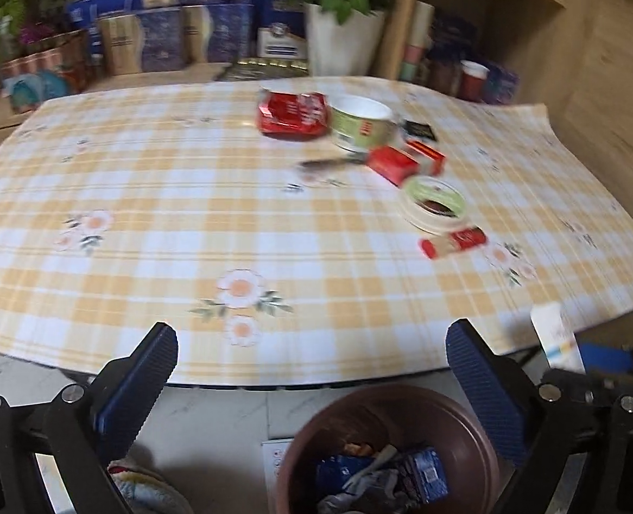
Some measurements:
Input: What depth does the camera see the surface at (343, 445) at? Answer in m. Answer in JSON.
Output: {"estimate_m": 0.446}
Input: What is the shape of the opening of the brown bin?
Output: The opening of the brown bin is round.
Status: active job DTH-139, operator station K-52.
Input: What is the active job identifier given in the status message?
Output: DTH-139
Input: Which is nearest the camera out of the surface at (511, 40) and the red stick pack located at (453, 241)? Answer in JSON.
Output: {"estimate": "red stick pack located at (453, 241)"}
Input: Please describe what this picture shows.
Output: The picture shows a table with a checked floral cloth holding several small packages and containers, viewed from between two gripper fingers, with a bin below the table's edge.
